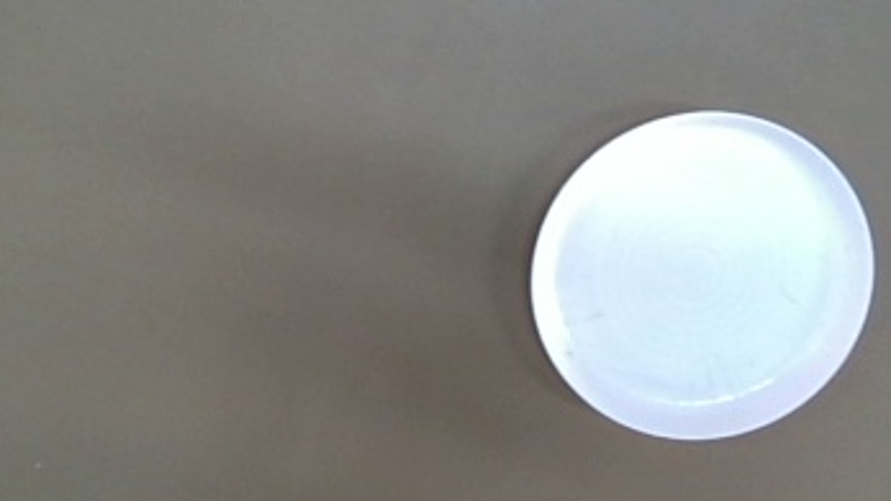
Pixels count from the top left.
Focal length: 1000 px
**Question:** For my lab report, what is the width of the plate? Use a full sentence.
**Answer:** For the plate, the width is 0.186 meters.

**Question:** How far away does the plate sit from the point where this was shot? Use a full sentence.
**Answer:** From the viewpoint of this photo, the plate is 0.558 meters away.

